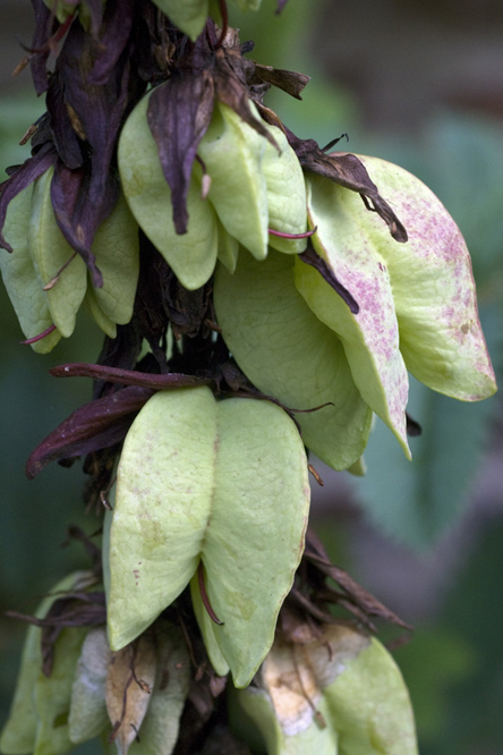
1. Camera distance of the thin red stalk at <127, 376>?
19.2cm.
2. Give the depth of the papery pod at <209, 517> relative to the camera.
19.0cm.
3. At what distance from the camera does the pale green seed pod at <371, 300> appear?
18.4cm.
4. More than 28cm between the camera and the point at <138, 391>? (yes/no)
No.
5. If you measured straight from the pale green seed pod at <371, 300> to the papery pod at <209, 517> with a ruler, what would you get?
3.9cm.
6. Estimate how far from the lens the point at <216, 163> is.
17.4cm.
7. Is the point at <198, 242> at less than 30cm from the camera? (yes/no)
Yes.
